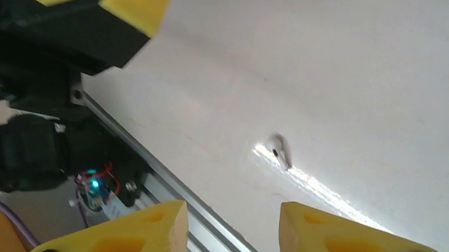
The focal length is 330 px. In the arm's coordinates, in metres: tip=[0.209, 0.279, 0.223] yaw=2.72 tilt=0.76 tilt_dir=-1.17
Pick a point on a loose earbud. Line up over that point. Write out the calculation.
Loose earbud: at (279, 149)
Where the gripper would land: (377, 146)
Offset right in the picture ≈ -0.090 m
Offset up in the picture ≈ -0.010 m
Picture right, in the arm's axes = (cos(yaw), sin(yaw)) = (cos(2.72), sin(2.72)) = (-0.912, 0.409)
Picture up, in the arm's axes = (-sin(yaw), cos(yaw)) = (-0.409, -0.912)
Move = offset right · picture right + offset up · picture up = -0.090 · (-0.912, 0.409) + (-0.010) · (-0.409, -0.912) = (0.086, -0.028) m
Target = tip + move = (0.209, 0.279) + (0.086, -0.028) = (0.295, 0.251) m
Length of the move = √(0.086² + (-0.028)²) = 0.090 m
Lined up already (within 0.02 m)? 0.090 ≥ 0.02, so no
